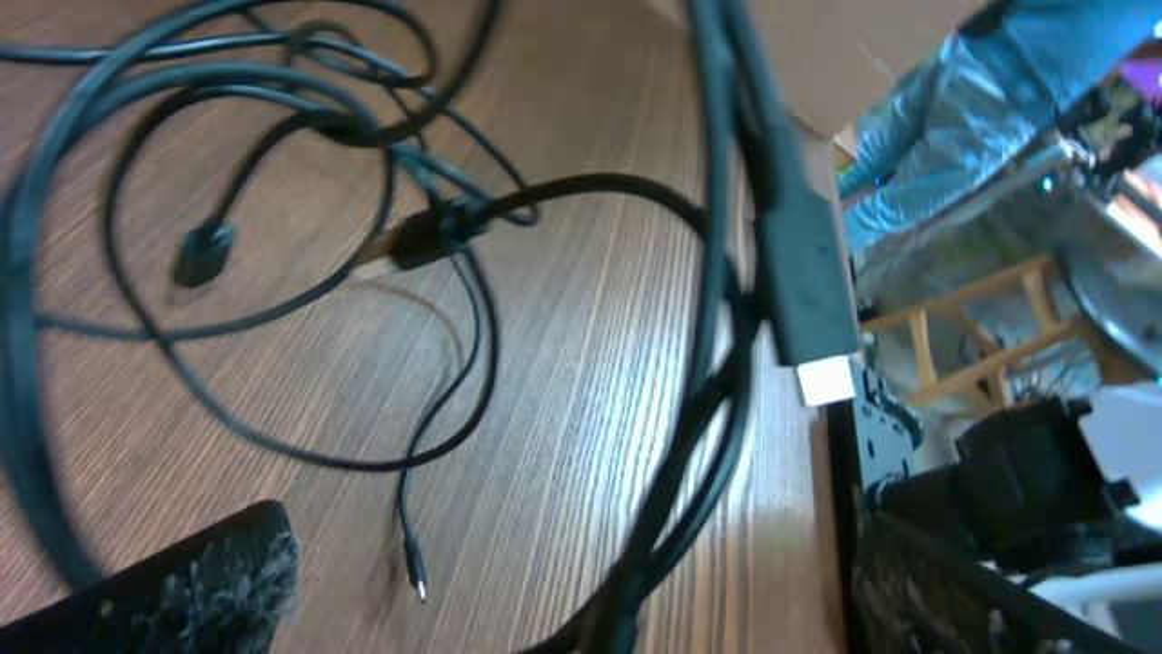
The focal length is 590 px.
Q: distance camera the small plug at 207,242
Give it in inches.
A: Its depth is about 11.2 inches.
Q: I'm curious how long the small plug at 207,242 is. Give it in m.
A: Roughly 0.032 meters.
